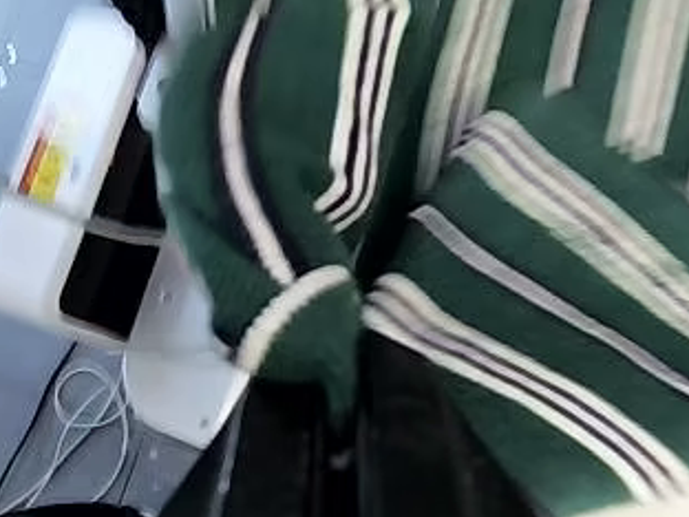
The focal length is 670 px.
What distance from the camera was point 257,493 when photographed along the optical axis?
63 millimetres

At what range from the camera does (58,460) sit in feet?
3.35

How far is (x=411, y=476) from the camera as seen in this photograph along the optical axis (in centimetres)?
6.4

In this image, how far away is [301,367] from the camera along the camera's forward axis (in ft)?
0.24

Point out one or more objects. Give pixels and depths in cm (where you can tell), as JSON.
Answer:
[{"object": "cloth", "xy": [310, 248], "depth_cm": 8.5}, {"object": "white power strip", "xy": [78, 261]}]

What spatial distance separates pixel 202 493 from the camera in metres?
0.07

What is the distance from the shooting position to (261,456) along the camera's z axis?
0.07 meters
